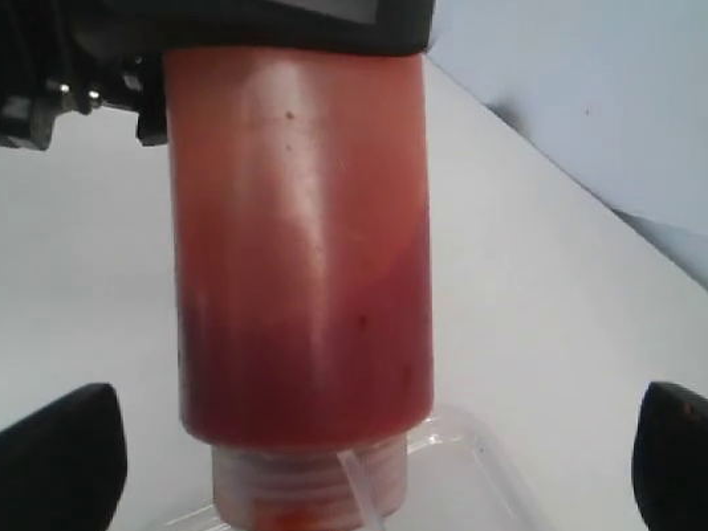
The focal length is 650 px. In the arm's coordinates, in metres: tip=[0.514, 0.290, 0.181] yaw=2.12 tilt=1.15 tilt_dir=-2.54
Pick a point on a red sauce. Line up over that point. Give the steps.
Red sauce: at (304, 367)
Spot straight below the gripper: (376, 463)
Gap right in the picture ≈ -0.010 m
Gap up in the picture ≈ 0.005 m
Picture right, in the arm's axes = (cos(yaw), sin(yaw)) = (cos(2.12), sin(2.12)) = (-0.522, 0.853)
Picture up, in the arm's axes = (-sin(yaw), cos(yaw)) = (-0.853, -0.522)
Move = gap right × picture right + gap up × picture up = -0.010 × (-0.522, 0.853) + 0.005 × (-0.853, -0.522) = (0.001, -0.011) m
New position = tip + move = (0.514, 0.290) + (0.001, -0.011) = (0.515, 0.279) m
Length of the move = √(0.001² + (-0.011)²) = 0.011 m
Lined up already (within 0.02 m)? 0.011 < 0.02, so yes
